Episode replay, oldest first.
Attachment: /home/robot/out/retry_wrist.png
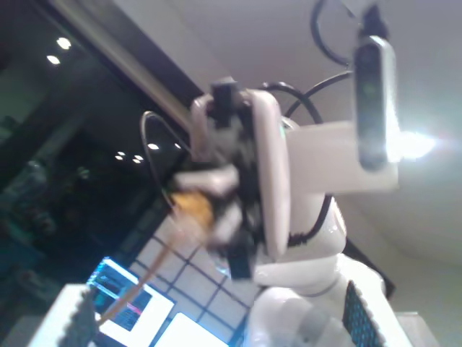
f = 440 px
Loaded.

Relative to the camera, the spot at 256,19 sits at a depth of 2.2 metres.
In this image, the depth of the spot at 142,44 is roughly 2.6 metres.
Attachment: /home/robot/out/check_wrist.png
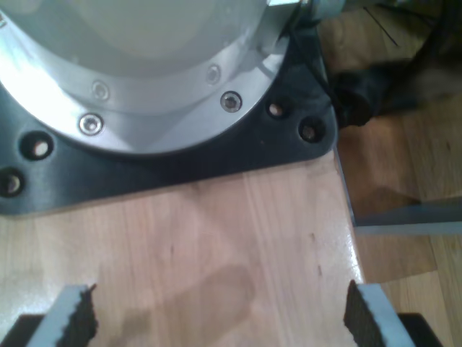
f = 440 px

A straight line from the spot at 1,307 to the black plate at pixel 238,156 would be 0.1 metres long.
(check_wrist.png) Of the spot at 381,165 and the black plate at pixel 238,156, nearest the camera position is the black plate at pixel 238,156.
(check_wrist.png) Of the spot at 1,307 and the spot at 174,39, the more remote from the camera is the spot at 1,307.
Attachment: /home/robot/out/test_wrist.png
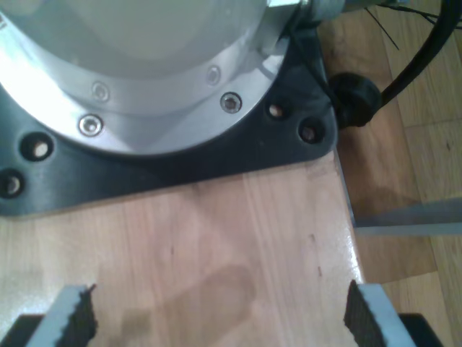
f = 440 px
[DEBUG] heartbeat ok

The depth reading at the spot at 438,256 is 1.0 metres.
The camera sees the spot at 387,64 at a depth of 1.1 metres.
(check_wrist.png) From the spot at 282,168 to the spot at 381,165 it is 0.9 metres.
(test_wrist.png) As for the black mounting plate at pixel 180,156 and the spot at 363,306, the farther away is the black mounting plate at pixel 180,156.
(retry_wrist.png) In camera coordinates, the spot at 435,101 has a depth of 2.0 metres.
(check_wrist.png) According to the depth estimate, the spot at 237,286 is 0.2 metres from the camera.
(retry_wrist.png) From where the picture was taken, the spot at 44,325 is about 0.1 metres away.
